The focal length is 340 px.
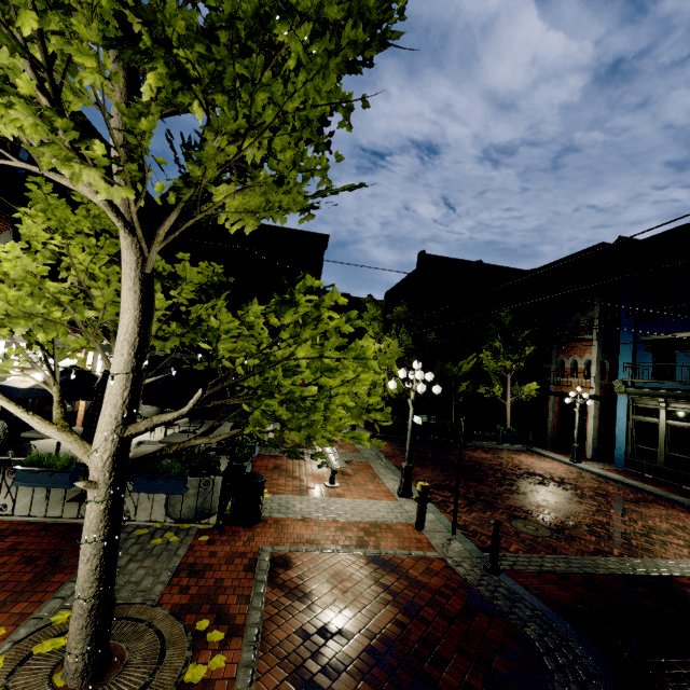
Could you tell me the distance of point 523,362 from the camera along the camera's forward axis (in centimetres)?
1888

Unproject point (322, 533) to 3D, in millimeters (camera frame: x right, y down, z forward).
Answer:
(-437, 3717, 6816)

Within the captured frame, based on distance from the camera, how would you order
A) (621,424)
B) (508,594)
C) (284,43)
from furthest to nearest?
(621,424) > (508,594) > (284,43)

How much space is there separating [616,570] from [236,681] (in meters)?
7.34

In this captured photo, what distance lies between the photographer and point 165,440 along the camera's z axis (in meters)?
9.32

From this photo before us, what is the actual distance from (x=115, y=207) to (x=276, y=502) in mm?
7073

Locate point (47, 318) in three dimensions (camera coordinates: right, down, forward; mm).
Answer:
(-2748, -244, 3191)

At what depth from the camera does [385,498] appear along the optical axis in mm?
9102

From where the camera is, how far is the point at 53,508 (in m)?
6.57

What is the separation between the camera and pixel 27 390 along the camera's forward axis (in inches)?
311

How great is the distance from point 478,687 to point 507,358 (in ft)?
56.5

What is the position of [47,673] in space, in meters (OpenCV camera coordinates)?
(-2.85, 3.15, 3.31)

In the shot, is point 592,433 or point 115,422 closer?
point 115,422

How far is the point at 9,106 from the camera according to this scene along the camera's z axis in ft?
6.03

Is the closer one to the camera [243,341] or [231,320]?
[231,320]

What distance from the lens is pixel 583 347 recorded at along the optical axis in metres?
20.1

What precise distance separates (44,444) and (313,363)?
39.8ft

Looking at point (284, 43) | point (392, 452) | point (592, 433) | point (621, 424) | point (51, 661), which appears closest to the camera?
point (284, 43)

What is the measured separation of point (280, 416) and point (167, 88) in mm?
2443

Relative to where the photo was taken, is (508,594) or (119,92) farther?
(508,594)

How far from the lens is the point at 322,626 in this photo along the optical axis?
433 centimetres

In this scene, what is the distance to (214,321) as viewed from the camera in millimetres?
2307

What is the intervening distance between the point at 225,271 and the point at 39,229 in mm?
20650
